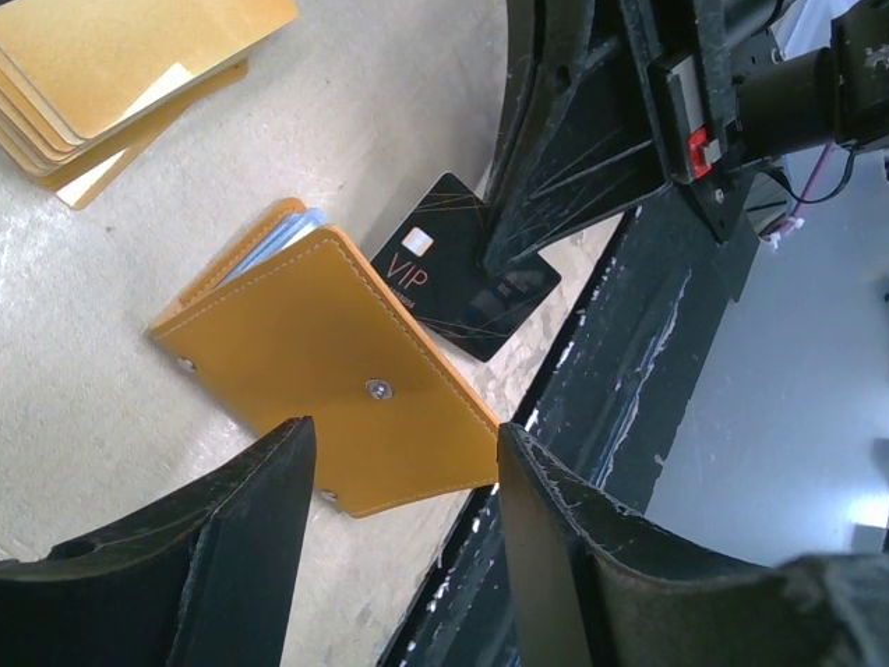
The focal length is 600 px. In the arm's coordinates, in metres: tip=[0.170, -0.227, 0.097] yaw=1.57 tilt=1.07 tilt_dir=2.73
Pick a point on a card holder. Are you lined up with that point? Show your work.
Card holder: at (297, 338)
Going straight down, the gripper lands at: (267, 421)
Gap right in the image ≈ -0.010 m, ignoring height (the point only appears right of the landing spot because of the viewpoint)
Gap up in the image ≈ 0.027 m
Image right, in the arm's axes = (cos(yaw), sin(yaw)) = (cos(1.57), sin(1.57)) = (0.001, 1.000)
Image up, in the arm's axes = (-sin(yaw), cos(yaw)) = (-1.000, 0.001)
Move = gap right × image right + gap up × image up = -0.010 × (0.001, 1.000) + 0.027 × (-1.000, 0.001) = (-0.027, -0.010) m
Target = tip + move = (0.170, -0.227) + (-0.027, -0.010) = (0.143, -0.237) m
Distance to move = √((-0.027)² + (-0.010)²) = 0.029 m
Lined up (within 0.02 m)? 0.029 ≥ 0.02, so no
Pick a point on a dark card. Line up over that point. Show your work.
Dark card: at (473, 304)
Going straight down, the gripper lands at: (267, 421)
Gap right in the image ≈ 0.077 m
Gap up in the image ≈ 0.048 m
Image right, in the arm's axes = (cos(yaw), sin(yaw)) = (cos(1.57), sin(1.57)) = (0.001, 1.000)
Image up, in the arm's axes = (-sin(yaw), cos(yaw)) = (-1.000, 0.001)
Move = gap right × image right + gap up × image up = 0.077 × (0.001, 1.000) + 0.048 × (-1.000, 0.001) = (-0.048, 0.077) m
Target = tip + move = (0.170, -0.227) + (-0.048, 0.077) = (0.122, -0.150) m
Distance to move = √((-0.048)² + 0.077²) = 0.091 m
Lined up to begin with (within 0.02 m)? 0.091 ≥ 0.02, so no
